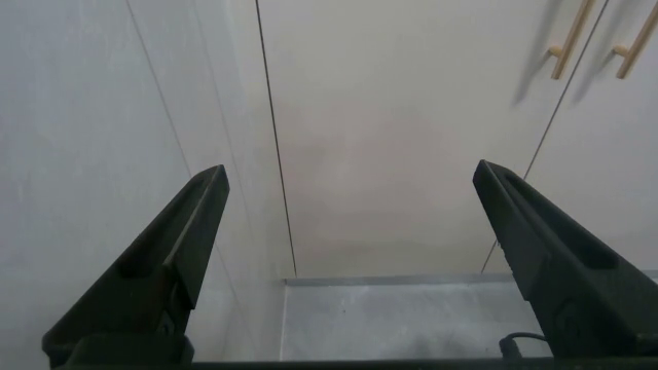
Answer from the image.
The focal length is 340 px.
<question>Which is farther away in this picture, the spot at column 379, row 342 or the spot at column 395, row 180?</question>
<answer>The spot at column 379, row 342 is the more distant one.</answer>
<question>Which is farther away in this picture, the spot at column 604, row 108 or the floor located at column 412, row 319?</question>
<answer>The floor located at column 412, row 319 is the more distant one.</answer>
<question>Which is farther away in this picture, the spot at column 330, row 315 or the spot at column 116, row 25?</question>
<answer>The spot at column 330, row 315 is the more distant one.</answer>
